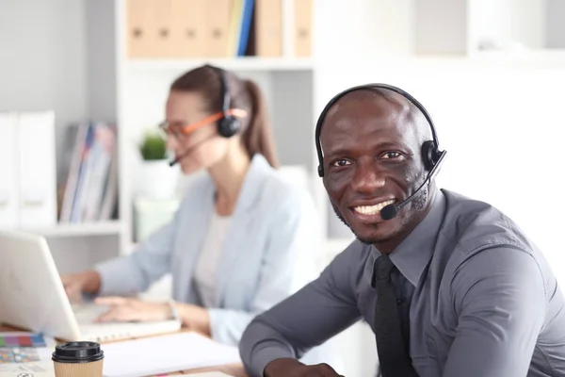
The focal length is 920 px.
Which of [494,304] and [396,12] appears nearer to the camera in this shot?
[494,304]

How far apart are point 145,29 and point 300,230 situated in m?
1.03

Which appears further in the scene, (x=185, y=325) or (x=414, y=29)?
(x=414, y=29)

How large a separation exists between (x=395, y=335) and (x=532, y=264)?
304 millimetres

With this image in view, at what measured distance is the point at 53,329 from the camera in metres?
2.01

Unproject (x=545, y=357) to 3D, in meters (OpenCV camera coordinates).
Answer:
(0.44, 0.28, 1.53)

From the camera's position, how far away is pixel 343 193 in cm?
155

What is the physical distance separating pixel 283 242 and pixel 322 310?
63 cm

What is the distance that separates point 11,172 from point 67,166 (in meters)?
0.28

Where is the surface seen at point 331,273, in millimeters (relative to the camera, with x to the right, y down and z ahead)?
(100, 172, 1855)

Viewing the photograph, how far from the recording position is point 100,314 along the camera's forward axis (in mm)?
2264

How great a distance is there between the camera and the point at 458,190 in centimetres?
364

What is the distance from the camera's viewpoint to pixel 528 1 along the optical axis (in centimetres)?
362

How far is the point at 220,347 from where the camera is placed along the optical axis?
197 centimetres

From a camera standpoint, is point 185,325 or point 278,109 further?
point 278,109

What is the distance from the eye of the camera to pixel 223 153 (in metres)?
2.64

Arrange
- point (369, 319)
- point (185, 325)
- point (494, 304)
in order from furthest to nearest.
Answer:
1. point (185, 325)
2. point (369, 319)
3. point (494, 304)

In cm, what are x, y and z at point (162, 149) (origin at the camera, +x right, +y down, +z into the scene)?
(-42, -14, 324)

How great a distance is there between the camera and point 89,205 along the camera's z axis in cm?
315

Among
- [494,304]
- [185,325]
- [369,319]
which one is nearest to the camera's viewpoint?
[494,304]

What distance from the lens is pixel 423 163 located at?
1.52 metres

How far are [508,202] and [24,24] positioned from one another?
1.98m

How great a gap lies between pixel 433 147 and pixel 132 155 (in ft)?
6.38
